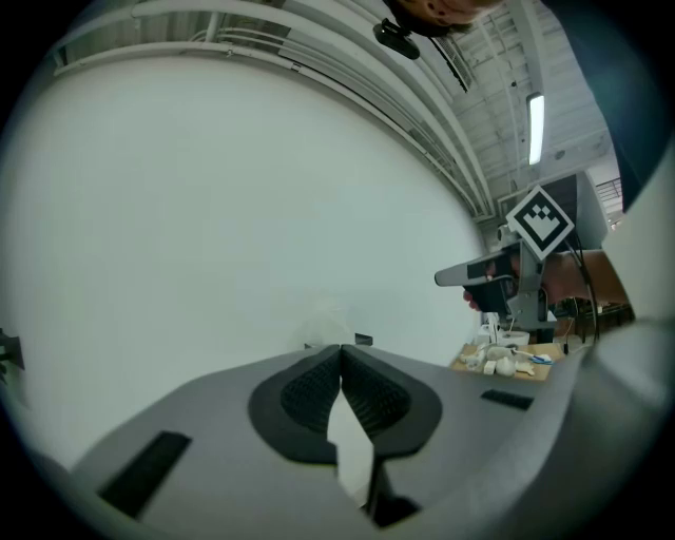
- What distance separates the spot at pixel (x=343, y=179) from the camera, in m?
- 0.60 meters
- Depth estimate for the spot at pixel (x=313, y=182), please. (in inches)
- 20 inches
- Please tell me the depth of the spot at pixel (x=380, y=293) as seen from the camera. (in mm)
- 590 millimeters
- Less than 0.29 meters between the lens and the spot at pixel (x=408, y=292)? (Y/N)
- N
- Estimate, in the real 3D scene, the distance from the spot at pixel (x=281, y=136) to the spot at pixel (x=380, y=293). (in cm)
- 70 centimeters
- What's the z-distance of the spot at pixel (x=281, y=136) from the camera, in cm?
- 47 centimeters
